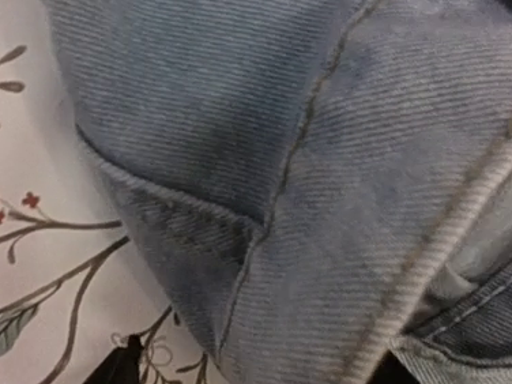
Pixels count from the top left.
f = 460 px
Q: quick one: wrist camera frame, up or down for the fingers to point at the denim
A: up
Q: What's the camera depth reading for the denim in metres? No need to be exact.
A: 0.08 m
Q: To get my fingers lined up with the denim, which way and how far do I move sideways in metres? No need to be exact.
A: right by 0.02 m
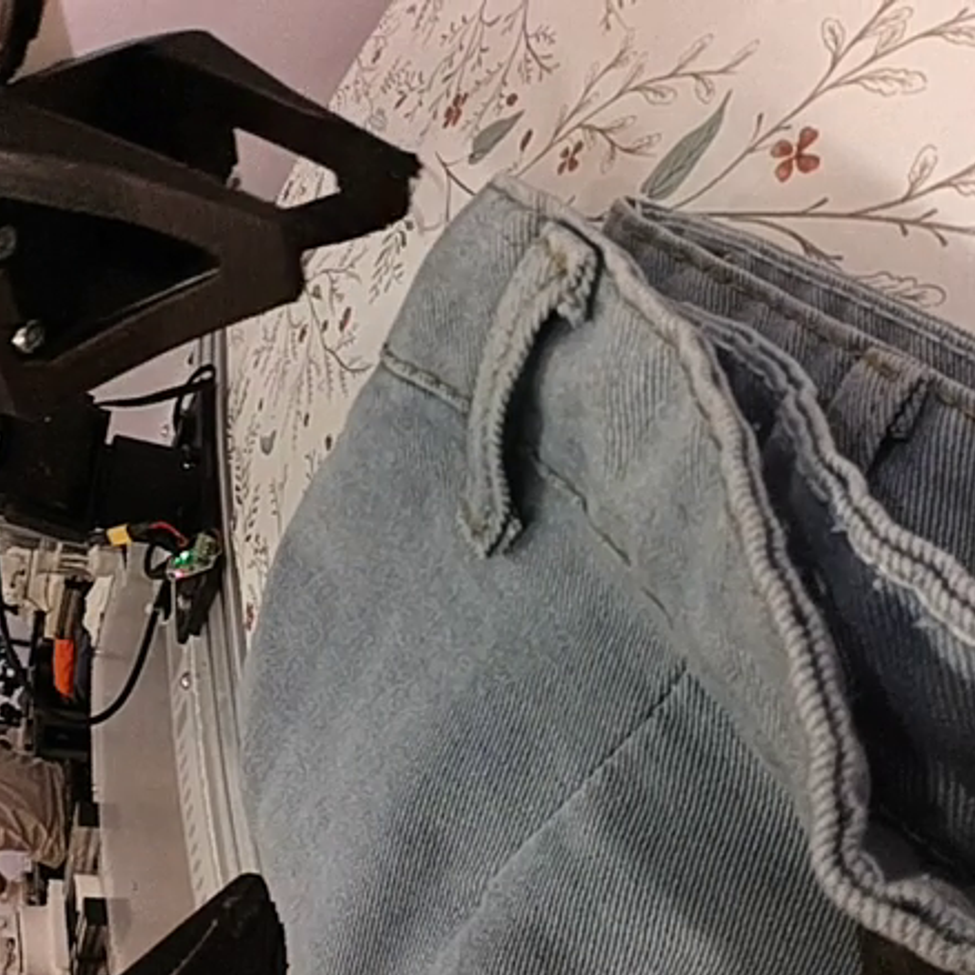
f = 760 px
Q: quick one: wrist camera frame, up or down for the fingers to point at the denim
A: up
Q: What's the camera depth reading for the denim in metres? No need to be exact.
A: 0.09 m
Q: To get my fingers lined up with the denim, which way and how far do I move sideways in metres? No need to be exact.
A: right by 0.02 m
